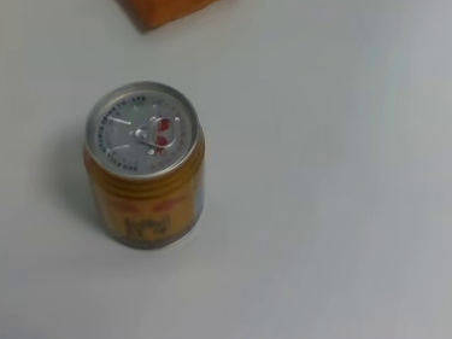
How far is the can at pixel x=145, y=164 beyond where the jaws currently end, along the gripper axis?
(A) 23.0 cm
(B) 49.8 cm
(C) 108.0 cm
(D) 234.3 cm
(A) 23.0 cm
side-to-side offset of the can at pixel x=145, y=164 from fingertips
(A) 5.5 cm left
(B) 5.5 cm right
(A) 5.5 cm left
